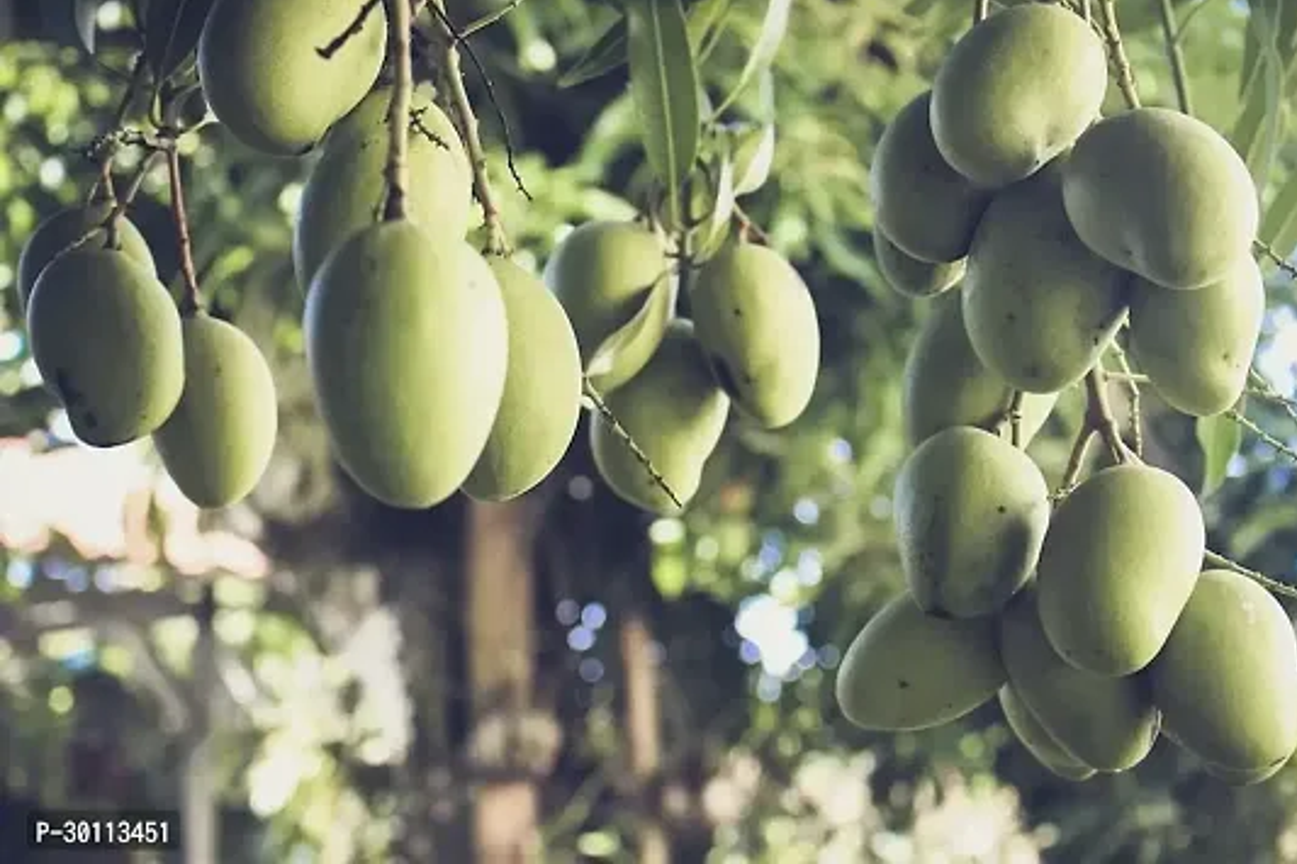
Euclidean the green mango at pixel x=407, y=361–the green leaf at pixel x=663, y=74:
0.34 m
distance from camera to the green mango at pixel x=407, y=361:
1.00 m
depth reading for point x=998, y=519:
1.20 m
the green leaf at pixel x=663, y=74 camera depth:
1.30 m
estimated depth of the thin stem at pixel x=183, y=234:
1.22 m
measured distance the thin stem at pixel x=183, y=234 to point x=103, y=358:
0.09 m
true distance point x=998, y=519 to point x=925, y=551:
0.04 m
